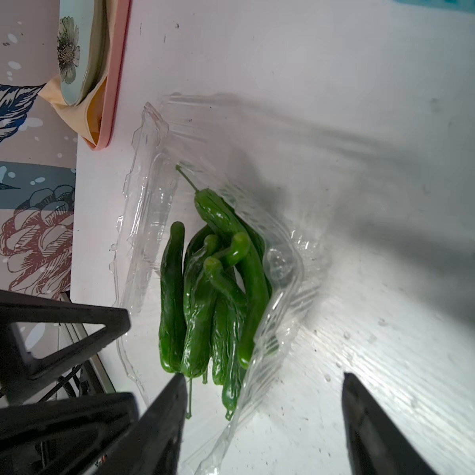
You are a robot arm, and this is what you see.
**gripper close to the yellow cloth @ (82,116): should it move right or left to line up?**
left

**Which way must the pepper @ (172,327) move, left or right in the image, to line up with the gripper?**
right

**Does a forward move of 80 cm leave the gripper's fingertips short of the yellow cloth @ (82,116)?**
no

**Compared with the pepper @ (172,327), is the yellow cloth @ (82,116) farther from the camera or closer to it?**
farther

